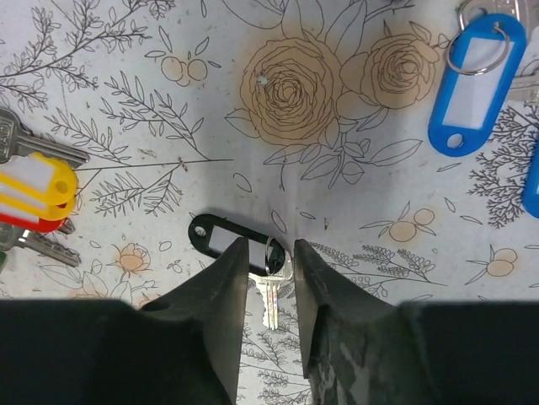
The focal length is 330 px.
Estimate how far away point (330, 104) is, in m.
0.128
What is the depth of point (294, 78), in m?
0.126
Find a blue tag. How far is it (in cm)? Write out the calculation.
Pixel: (468, 103)
Edge pixels: (444, 71), (505, 96)
Span in pixels = sqrt((505 - 444)^2 + (96 - 71)^2) = 66 px
Physical span ≈ 2.3 cm
Distance from the camera = focal length * physical span / span in pixels = 330 * 2.3 / 66 = 11.5 cm
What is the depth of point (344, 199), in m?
0.143
